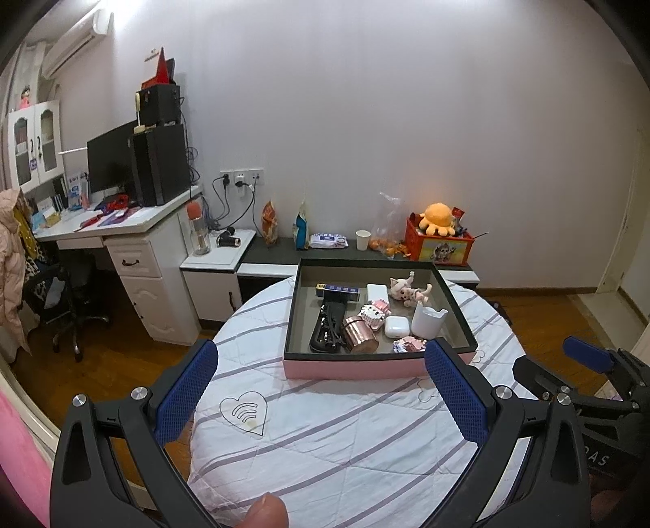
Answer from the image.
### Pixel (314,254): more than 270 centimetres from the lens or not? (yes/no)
No

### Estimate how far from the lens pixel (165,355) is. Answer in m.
Maybe 1.135 metres.

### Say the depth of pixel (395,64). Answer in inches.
It's 34.3 inches away.

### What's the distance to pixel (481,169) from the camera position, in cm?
That's 110.4 centimetres.

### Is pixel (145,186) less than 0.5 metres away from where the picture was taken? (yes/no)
No

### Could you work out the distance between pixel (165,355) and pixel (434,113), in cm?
They're about 190.4 centimetres apart.

